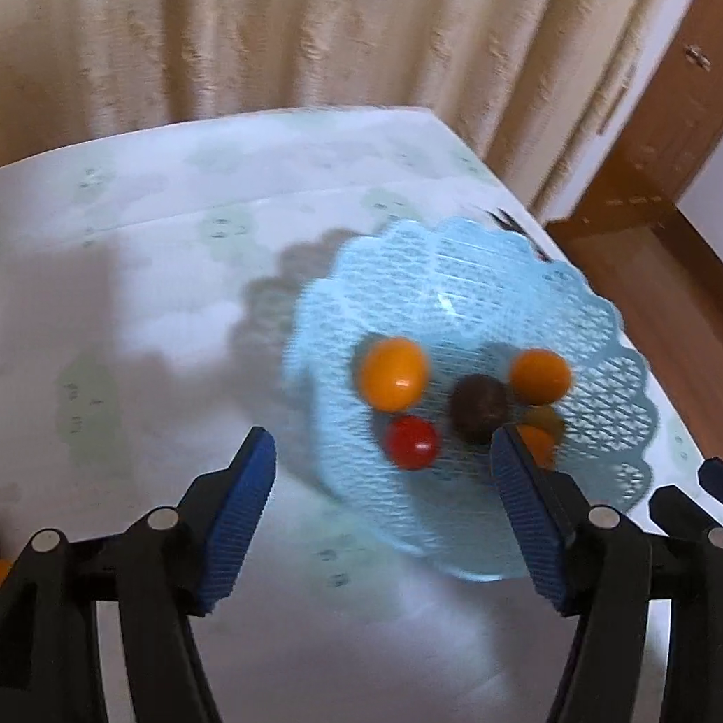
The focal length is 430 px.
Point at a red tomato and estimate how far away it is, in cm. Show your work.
Location: (408, 440)
Edges: (384, 442), (439, 442)
Size in pixels = 439 - 384 = 55 px
True size ≈ 2.8 cm
Depth = focal length * true size / size in pixels = 430 * 2.8 / 55 = 21.9 cm
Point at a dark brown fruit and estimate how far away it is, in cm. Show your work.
Location: (478, 398)
Edges: (479, 374), (479, 443)
Size in pixels = 443 - 374 = 69 px
True size ≈ 3.9 cm
Depth = focal length * true size / size in pixels = 430 * 3.9 / 69 = 24.3 cm
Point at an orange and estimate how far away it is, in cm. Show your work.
Location: (393, 377)
Edges: (381, 410), (405, 338)
Size in pixels = sqrt((405 - 381)^2 + (410 - 338)^2) = 76 px
True size ≈ 4.0 cm
Depth = focal length * true size / size in pixels = 430 * 4.0 / 76 = 22.6 cm
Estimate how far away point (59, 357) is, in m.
0.211
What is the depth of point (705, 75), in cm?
105.8
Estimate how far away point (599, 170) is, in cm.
132.3
